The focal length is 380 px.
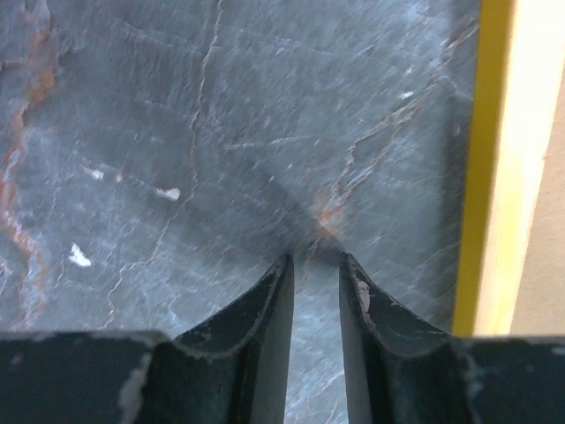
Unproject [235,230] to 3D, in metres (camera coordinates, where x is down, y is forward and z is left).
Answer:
(0.007, 0.144, 0.017)

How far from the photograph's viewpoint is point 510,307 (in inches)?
6.21

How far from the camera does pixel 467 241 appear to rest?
5.56 inches

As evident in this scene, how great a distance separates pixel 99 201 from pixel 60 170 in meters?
0.01

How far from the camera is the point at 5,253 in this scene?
0.499ft

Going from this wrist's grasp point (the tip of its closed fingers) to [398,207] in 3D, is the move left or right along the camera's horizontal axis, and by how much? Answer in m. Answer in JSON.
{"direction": "right", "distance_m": 0.030}

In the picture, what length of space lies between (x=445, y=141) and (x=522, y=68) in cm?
3.0

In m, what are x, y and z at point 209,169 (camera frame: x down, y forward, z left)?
(-0.014, 0.131, 0.024)

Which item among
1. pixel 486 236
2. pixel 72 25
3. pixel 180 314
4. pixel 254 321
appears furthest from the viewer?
pixel 180 314

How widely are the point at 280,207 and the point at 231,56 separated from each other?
0.05 metres

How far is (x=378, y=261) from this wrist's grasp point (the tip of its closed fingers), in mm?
25

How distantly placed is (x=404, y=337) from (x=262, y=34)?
0.09 meters

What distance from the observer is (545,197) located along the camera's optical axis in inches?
5.19

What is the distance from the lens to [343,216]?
140mm

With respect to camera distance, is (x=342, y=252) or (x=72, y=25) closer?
(x=72, y=25)

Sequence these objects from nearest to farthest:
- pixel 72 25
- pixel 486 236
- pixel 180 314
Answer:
pixel 72 25 < pixel 486 236 < pixel 180 314

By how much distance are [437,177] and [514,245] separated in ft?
0.14

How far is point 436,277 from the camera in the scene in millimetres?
154

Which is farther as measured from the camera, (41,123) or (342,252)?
(342,252)

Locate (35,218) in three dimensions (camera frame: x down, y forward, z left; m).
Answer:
(0.002, 0.144, 0.087)

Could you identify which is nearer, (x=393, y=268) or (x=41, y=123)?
(x=41, y=123)

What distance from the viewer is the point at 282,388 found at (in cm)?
11.1

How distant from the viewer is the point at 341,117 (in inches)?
4.73

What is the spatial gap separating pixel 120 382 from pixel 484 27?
121 millimetres

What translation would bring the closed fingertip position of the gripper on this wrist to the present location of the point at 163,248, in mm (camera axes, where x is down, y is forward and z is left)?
(-5, 1, 57)

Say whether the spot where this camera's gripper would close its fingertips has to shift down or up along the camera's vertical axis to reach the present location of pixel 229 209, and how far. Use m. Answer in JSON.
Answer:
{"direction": "up", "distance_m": 0.020}

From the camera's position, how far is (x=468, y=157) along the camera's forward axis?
0.13 meters
